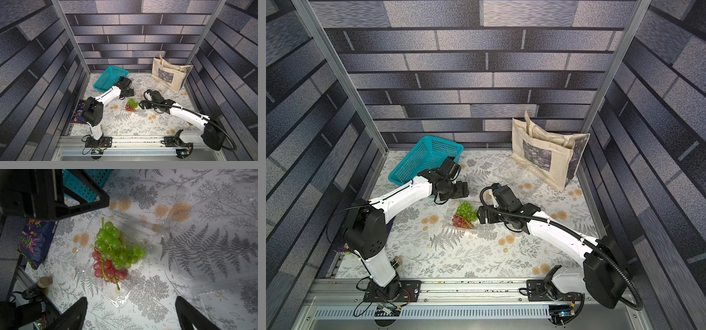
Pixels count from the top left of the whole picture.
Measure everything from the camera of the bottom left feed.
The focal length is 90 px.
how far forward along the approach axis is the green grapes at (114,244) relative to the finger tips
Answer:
Looks like 10.0 centimeters.
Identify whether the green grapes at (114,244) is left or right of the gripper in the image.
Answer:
Pretty sure it's left.
